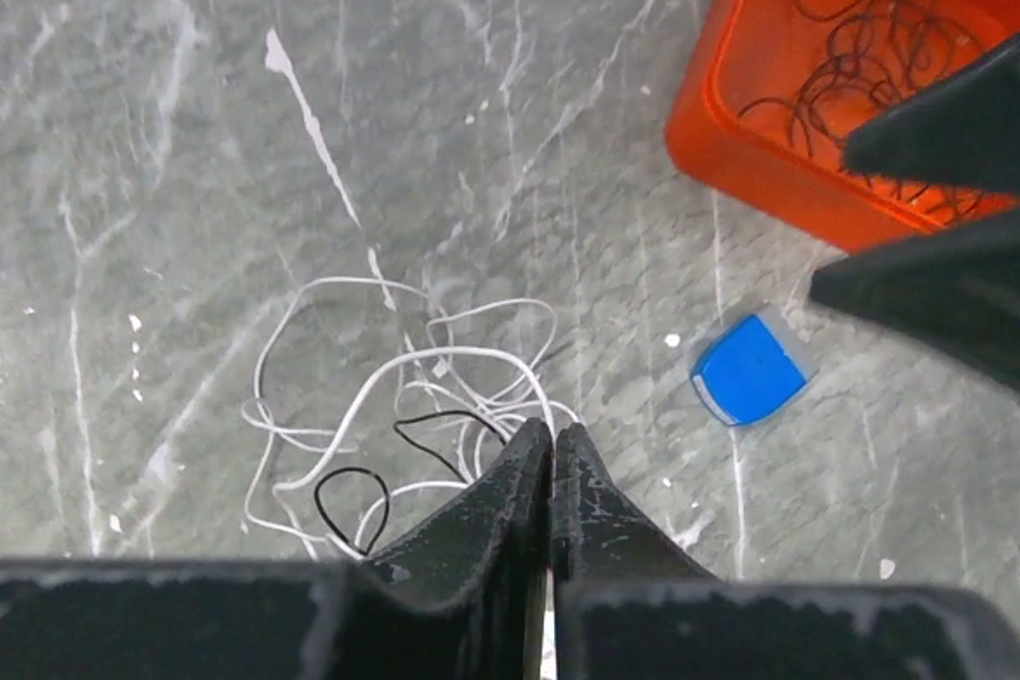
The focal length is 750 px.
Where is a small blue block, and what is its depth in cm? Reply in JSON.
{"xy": [755, 366], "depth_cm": 35.6}
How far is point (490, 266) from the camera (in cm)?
35.4
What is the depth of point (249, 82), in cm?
34.0
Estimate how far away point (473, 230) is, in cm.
35.5
